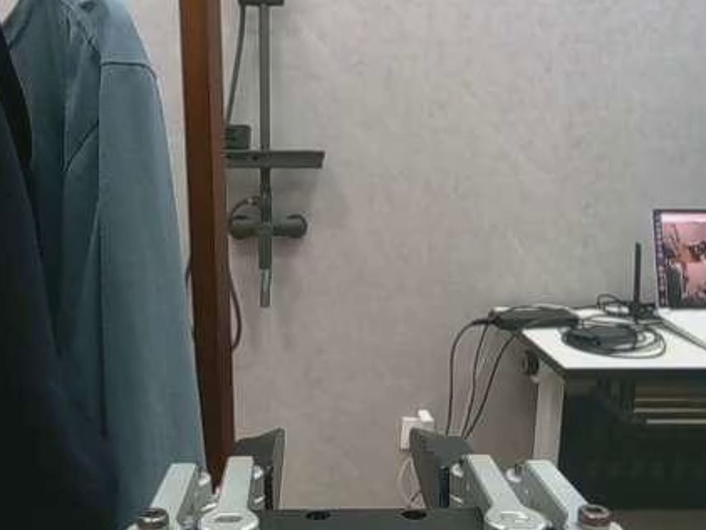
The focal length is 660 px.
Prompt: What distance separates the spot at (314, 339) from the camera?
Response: It's roughly 1.694 meters from the lens.

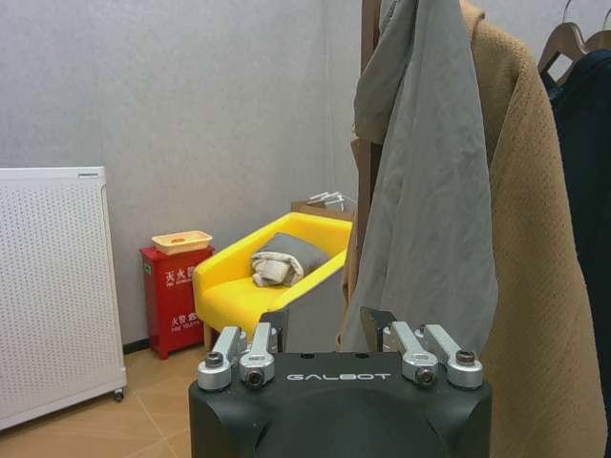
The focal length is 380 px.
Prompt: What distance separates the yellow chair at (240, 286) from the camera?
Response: It's roughly 1.934 meters from the lens.

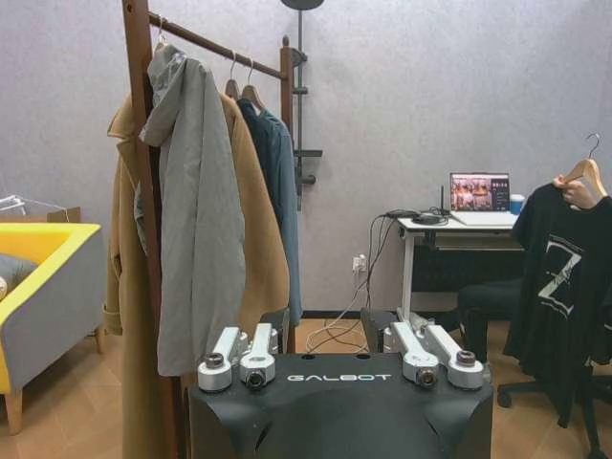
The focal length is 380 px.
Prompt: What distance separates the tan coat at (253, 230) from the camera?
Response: It's roughly 0.804 meters from the lens.

